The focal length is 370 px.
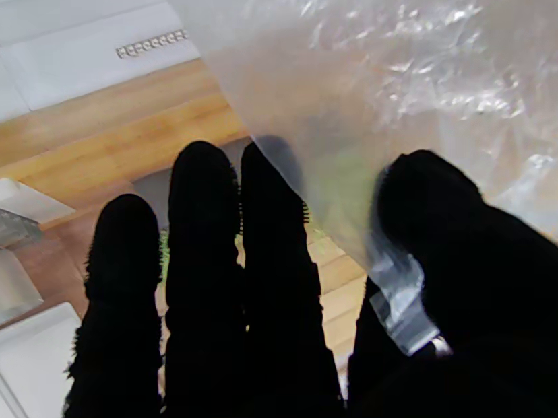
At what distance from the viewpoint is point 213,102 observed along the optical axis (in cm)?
33.1

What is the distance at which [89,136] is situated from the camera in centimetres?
30.4

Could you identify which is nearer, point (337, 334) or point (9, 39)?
point (9, 39)

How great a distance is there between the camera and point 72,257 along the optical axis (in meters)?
0.313

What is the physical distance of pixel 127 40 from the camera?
297 mm

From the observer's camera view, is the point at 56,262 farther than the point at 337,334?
No

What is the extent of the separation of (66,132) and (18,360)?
19.8 centimetres

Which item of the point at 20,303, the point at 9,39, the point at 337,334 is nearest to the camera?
the point at 9,39

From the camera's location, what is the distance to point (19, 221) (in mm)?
297

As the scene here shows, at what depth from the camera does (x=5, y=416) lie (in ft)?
1.023

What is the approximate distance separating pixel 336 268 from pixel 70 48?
302 millimetres

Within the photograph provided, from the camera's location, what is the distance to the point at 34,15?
0.268m

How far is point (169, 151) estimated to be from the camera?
1.067 feet

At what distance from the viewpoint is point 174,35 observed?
12.19 inches

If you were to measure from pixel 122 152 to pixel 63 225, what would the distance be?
0.257 feet

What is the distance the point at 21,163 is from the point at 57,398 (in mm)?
206

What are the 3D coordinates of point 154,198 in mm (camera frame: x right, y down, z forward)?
(-110, -10, 326)

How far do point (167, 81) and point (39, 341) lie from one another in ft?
0.821

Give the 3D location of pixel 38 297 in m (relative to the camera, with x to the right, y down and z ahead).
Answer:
(-0.204, 0.075, 0.309)

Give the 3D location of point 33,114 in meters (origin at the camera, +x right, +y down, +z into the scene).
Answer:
(-0.195, -0.075, 0.288)

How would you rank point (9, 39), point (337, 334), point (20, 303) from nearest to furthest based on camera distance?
point (9, 39)
point (20, 303)
point (337, 334)

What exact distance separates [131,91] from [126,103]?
11 millimetres
